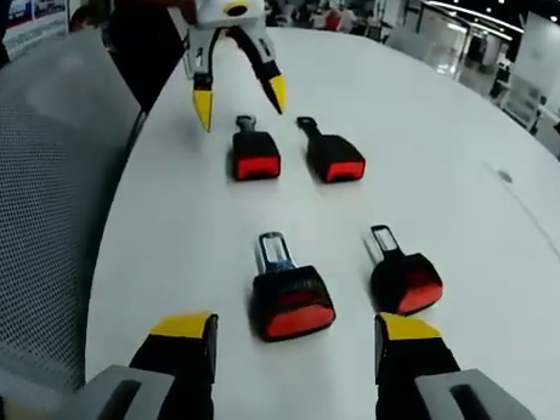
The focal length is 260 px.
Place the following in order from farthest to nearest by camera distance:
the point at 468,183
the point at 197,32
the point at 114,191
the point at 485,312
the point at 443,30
the point at 443,30 > the point at 468,183 > the point at 114,191 > the point at 197,32 > the point at 485,312

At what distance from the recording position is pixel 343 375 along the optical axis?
0.486 feet

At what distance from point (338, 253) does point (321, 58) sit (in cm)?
73.0

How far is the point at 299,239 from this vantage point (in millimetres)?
228

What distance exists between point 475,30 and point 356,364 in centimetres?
691.7

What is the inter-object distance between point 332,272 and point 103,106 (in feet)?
1.169

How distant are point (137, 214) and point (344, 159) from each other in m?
0.223

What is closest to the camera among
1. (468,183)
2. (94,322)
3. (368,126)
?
(94,322)

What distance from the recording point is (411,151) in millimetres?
355

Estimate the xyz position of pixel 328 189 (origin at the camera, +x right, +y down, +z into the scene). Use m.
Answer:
(0.053, -0.022, 0.277)

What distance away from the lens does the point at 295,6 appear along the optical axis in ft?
15.901

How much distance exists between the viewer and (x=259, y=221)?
239 mm

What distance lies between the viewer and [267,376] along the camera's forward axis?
0.479 feet

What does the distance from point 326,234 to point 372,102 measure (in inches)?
14.96

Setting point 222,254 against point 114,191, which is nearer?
point 222,254

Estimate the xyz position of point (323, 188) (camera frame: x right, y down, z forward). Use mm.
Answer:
(48, -23, 277)

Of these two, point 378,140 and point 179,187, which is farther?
point 378,140

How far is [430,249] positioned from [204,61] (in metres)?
0.322

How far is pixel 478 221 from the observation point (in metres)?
0.258

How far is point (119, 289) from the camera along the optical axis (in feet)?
0.575

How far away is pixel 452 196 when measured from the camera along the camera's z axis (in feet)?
0.948

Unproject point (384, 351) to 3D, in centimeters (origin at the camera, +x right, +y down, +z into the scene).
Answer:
(3.6, 5.1, 7.6)

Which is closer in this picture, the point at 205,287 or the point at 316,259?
the point at 205,287
